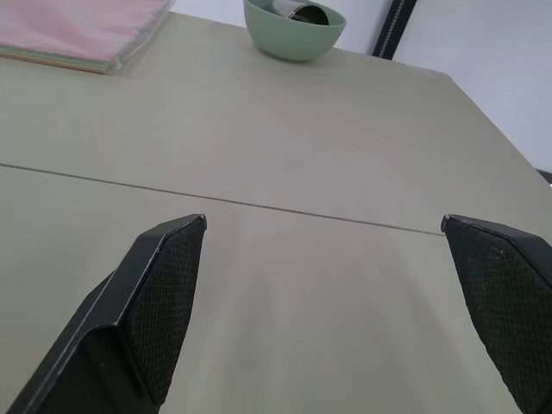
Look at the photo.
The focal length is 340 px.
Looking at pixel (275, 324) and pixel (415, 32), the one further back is pixel (415, 32).
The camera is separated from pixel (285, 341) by 15.5 centimetres.
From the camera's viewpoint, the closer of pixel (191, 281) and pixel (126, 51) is pixel (191, 281).
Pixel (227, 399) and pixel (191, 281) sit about 6.8 centimetres from each other.
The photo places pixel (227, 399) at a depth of 12.8 centimetres.
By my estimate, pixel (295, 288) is 18.1 centimetres from the camera.
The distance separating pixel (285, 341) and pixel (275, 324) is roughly 1.0 centimetres.
